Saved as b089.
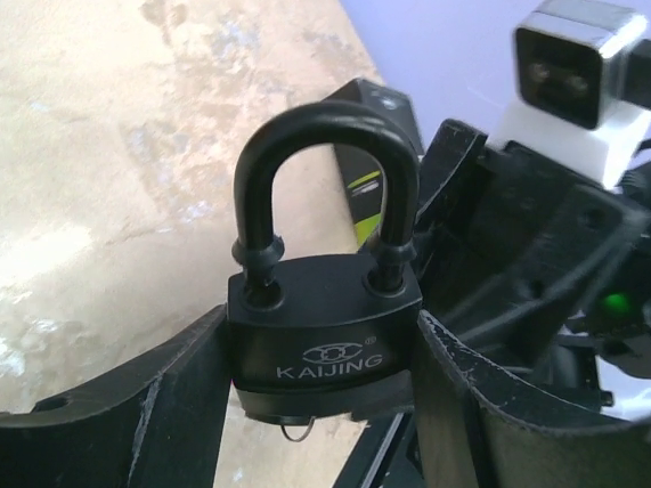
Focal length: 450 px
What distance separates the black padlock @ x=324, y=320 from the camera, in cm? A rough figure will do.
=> around 12cm
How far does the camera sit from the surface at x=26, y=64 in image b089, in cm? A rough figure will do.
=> around 27cm
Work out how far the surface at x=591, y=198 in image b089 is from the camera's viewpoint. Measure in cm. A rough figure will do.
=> around 16cm
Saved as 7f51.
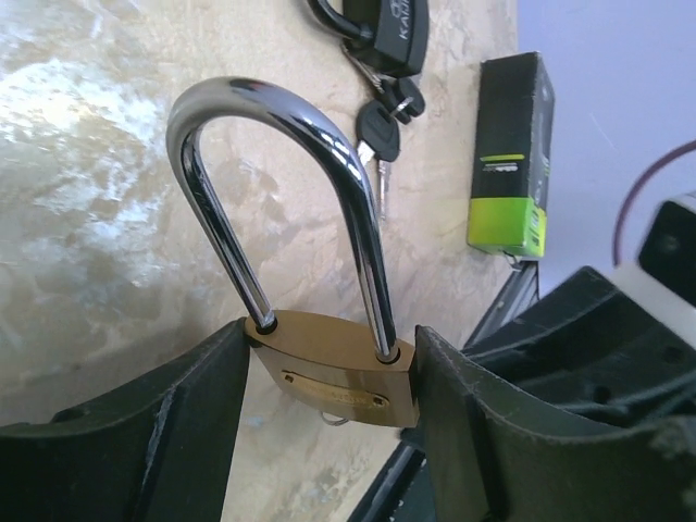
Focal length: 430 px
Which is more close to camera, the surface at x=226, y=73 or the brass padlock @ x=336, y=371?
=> the brass padlock @ x=336, y=371
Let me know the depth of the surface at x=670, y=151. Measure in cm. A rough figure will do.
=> around 53cm
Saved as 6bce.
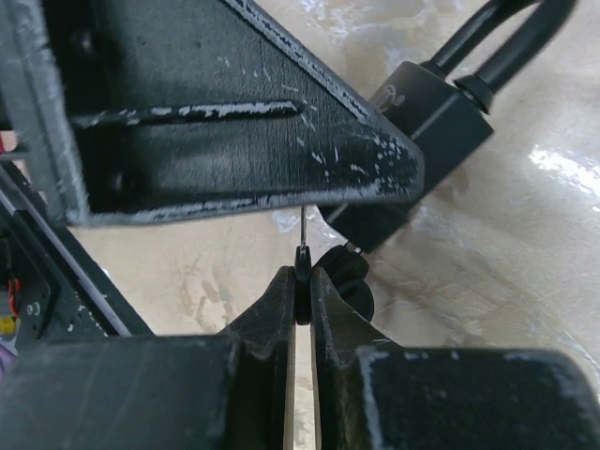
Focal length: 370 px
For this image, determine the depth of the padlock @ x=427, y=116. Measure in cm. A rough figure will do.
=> around 9cm
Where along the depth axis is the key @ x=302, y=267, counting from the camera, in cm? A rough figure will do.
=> around 13cm
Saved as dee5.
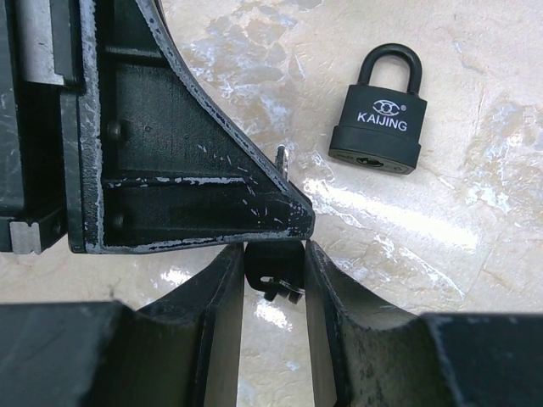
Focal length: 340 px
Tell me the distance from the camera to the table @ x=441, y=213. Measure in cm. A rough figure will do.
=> around 23cm
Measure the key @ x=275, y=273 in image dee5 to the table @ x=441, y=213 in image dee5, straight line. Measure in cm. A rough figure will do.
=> around 15cm
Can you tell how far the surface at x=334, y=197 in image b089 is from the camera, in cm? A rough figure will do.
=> around 44cm
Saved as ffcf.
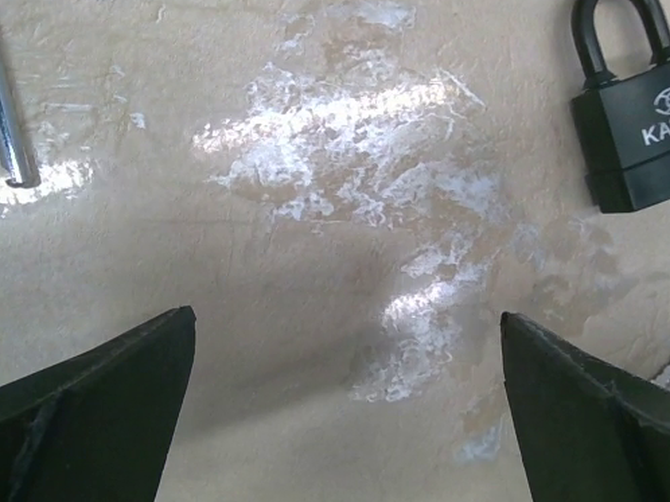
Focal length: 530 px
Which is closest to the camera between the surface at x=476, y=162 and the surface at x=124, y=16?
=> the surface at x=124, y=16
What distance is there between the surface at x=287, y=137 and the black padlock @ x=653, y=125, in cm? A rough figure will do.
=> around 13cm
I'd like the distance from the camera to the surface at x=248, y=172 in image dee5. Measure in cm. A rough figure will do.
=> around 12cm
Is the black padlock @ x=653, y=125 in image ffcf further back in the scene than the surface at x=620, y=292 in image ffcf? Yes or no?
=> no
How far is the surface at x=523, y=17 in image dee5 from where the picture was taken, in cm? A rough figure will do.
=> around 23cm
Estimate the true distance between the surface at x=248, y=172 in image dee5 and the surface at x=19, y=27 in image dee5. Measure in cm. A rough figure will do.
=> around 7cm
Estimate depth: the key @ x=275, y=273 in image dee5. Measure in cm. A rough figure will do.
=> around 14cm
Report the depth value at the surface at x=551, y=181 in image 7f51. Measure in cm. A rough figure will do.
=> around 62cm
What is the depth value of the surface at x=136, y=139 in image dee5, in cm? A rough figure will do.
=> around 10cm
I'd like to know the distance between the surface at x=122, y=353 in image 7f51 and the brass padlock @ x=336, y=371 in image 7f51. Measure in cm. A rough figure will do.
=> around 7cm
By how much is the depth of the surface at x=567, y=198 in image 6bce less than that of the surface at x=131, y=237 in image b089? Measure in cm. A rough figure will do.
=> 14cm
